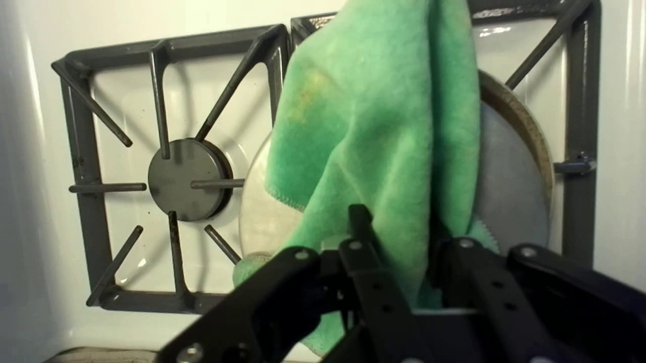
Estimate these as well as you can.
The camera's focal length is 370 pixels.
> Give me the range from the camera to the green cloth seen at (373, 151).
14.6 cm.
> depth of the point at (441, 212)
14.7 cm.
> Does the point at (471, 327) sit beyond the 3.9 cm mark from the camera?
Yes.
